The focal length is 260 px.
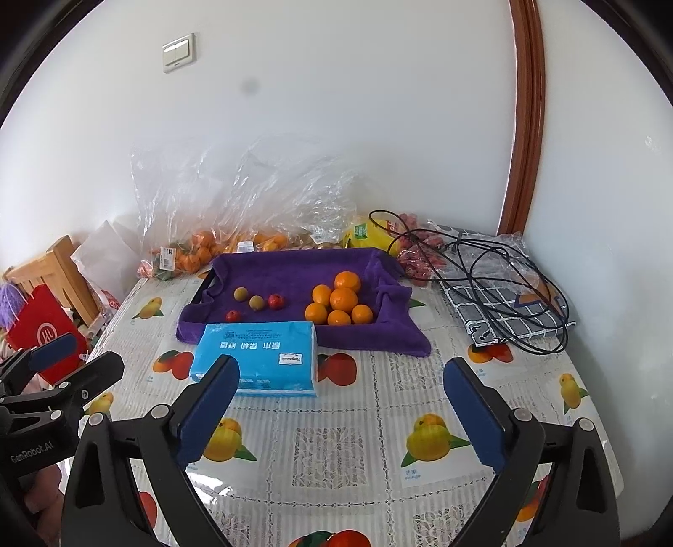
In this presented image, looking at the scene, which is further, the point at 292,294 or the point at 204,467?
the point at 292,294

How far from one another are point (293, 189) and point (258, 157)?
103 mm

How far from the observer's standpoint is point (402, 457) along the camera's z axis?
0.233 m

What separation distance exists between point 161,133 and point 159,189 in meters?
0.206

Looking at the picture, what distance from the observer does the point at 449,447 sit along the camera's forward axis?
0.234 m

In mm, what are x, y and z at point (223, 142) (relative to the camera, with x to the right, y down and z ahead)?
(-264, -321, 473)

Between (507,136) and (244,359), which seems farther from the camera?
(507,136)

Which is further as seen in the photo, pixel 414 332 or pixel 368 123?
pixel 368 123

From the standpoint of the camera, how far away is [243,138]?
474mm

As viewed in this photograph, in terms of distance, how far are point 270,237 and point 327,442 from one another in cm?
40.2

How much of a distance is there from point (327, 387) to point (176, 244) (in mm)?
418

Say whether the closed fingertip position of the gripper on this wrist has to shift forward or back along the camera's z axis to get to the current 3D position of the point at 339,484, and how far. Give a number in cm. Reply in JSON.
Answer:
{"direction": "forward", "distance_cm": 8.2}

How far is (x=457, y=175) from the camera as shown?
539 millimetres

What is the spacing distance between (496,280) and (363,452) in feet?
1.256

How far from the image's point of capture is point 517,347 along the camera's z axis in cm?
33.2

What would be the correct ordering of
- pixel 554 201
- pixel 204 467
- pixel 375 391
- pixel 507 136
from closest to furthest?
pixel 204 467, pixel 375 391, pixel 554 201, pixel 507 136

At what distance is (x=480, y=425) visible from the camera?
7.2cm

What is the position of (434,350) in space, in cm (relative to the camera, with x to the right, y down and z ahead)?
(13.4, 9.2, 34.9)

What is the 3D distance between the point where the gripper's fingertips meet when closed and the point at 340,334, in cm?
22.1

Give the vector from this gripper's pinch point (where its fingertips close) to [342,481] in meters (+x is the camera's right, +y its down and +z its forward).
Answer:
(0.000, 0.165, 0.083)

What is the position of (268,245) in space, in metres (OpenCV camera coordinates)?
(-0.148, -0.085, 0.514)

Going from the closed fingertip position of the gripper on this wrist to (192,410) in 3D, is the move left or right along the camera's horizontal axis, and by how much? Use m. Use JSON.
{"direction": "left", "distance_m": 0.050}

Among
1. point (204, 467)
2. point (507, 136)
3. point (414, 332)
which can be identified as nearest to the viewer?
point (204, 467)

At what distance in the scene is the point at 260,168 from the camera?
1.387ft

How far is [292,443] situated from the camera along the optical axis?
25.3 cm

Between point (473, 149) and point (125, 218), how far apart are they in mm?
962

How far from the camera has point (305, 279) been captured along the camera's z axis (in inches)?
19.08
